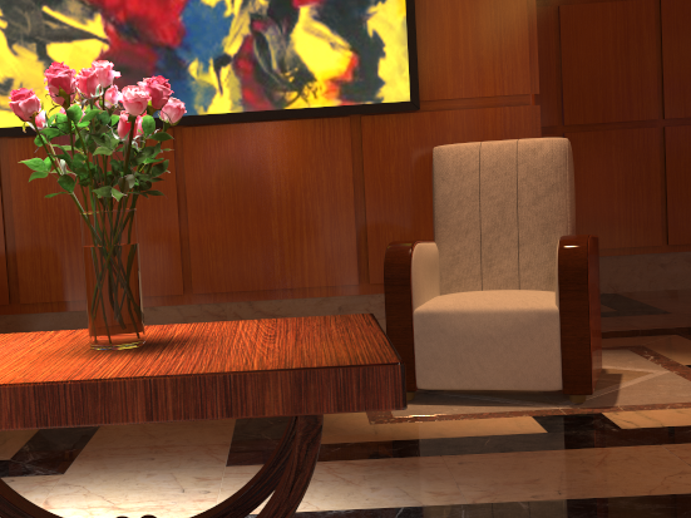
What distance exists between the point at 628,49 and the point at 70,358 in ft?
18.8

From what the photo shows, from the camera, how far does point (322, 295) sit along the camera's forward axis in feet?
16.6

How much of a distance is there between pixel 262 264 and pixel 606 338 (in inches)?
69.1

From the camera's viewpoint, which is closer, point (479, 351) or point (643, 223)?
point (479, 351)

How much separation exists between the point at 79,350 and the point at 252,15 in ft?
9.40

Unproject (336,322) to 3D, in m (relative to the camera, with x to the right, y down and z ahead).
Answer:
(-0.02, 0.14, 2.52)

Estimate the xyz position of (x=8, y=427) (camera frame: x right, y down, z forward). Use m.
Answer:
(-0.60, 0.30, 1.92)

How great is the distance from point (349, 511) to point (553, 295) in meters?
1.67

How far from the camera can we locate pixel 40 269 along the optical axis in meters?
4.95

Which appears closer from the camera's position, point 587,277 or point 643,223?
point 587,277

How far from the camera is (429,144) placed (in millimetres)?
5000

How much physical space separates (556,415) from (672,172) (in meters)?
3.81

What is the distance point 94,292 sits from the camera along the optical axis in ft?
7.40

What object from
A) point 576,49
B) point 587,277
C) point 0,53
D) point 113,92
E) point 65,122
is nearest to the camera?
point 65,122

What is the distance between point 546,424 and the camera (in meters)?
3.76

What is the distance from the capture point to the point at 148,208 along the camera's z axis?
4959mm

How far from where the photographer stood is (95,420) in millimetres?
1930

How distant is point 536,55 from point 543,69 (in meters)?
2.22

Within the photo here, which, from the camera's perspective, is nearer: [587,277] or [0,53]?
[587,277]

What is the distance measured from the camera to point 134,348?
2.28 metres

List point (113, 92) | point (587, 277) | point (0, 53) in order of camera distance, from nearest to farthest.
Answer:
point (113, 92)
point (587, 277)
point (0, 53)

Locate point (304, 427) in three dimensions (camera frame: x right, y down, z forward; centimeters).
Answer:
(-8, 32, 210)

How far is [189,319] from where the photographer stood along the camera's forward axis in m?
5.04
